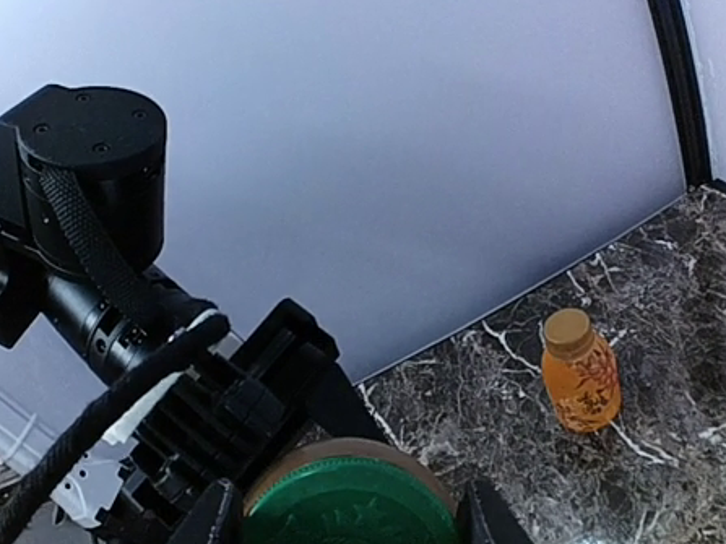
**Question:** How much more forward travel do the fingers need to be level with the tan-gold cap?
**Answer:** Along the tool axis, the tan-gold cap sits beyond the tool tip by 28 centimeters.

**Question:** Is the tool tip left of the tan-gold cap? True or false?
**Answer:** true

**Question:** Find the left/right offset of the orange bottle relative to the tips of the gripper.
**Answer:** Compared with the fingertips, the orange bottle sits off to the side by 18 centimeters right.

**Question:** What's the along-axis gap between the gripper tips and the orange bottle?
**Answer:** Only counting the approach direction, the orange bottle is forward of the fingertip plane by 26 centimeters.

